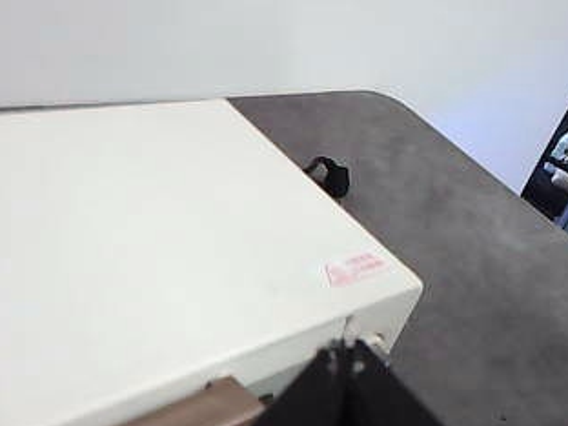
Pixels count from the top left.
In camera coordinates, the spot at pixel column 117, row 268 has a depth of 0.398 m.
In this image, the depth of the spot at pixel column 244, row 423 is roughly 0.362 m.
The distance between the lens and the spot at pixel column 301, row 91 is 1.132 m.
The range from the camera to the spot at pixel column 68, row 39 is 0.838 m.
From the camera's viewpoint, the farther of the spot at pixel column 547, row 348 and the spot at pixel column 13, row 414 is the spot at pixel column 547, row 348.
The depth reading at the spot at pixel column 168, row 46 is 0.926 m.
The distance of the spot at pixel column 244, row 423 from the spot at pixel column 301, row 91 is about 0.813 m.
